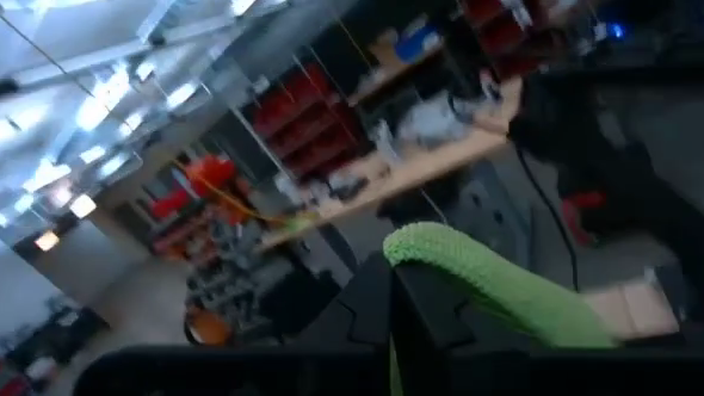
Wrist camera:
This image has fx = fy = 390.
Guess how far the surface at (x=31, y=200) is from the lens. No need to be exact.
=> 4.0 metres from the camera.
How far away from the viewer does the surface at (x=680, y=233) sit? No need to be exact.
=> 0.4 metres, roughly.
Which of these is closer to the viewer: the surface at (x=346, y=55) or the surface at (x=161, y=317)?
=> That's the surface at (x=346, y=55).
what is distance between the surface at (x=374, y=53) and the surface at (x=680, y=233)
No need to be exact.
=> 3.1 metres
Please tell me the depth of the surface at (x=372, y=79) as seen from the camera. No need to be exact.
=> I'd say 3.2 metres.
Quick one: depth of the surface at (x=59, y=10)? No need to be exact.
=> Looks like 2.7 metres.
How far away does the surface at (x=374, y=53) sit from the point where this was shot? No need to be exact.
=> Maybe 3.2 metres.
